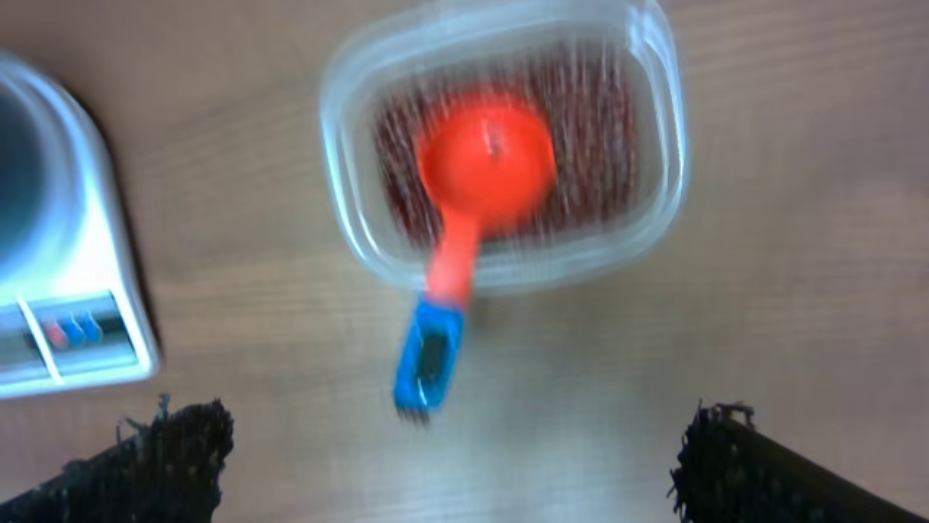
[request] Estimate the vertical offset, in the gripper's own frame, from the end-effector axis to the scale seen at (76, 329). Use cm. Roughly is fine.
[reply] 10 cm down
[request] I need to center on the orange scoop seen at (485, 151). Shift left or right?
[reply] Right
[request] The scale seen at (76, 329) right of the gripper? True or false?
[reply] False
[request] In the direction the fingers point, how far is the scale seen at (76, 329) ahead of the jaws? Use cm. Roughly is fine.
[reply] 20 cm
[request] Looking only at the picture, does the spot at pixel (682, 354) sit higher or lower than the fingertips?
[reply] Higher
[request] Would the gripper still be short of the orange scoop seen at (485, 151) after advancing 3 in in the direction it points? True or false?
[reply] True
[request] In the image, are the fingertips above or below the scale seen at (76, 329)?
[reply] Below
